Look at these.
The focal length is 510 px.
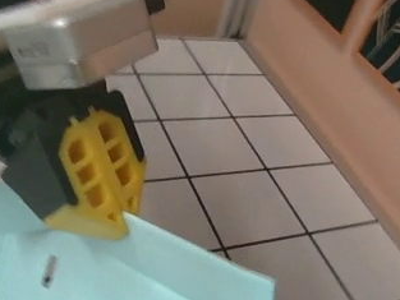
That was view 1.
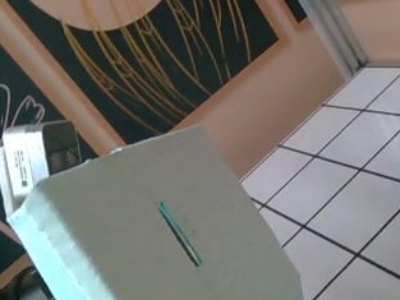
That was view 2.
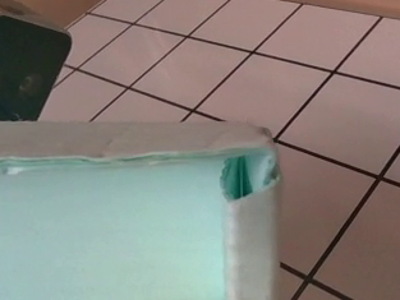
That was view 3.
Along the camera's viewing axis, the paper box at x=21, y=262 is 10.2 centimeters out.
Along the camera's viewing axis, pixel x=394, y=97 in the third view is 42.9 centimeters out.
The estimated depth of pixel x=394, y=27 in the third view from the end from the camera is 57.8 centimeters.
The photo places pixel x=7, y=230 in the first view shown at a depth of 30.1 centimeters.
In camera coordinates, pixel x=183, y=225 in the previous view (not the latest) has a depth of 17.7 centimeters.
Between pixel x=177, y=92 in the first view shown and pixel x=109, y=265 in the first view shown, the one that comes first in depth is pixel x=109, y=265 in the first view shown.
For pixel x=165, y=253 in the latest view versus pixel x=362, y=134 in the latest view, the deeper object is pixel x=362, y=134 in the latest view.
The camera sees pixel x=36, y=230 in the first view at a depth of 30.2 centimeters.
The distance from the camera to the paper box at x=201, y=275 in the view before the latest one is 16.5 centimeters.
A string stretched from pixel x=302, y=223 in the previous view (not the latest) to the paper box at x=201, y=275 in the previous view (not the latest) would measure 44.3 centimeters.
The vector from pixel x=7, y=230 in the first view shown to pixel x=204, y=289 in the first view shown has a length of 13.3 centimeters.
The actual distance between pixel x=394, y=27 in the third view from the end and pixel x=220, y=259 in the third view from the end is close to 45.8 centimeters.
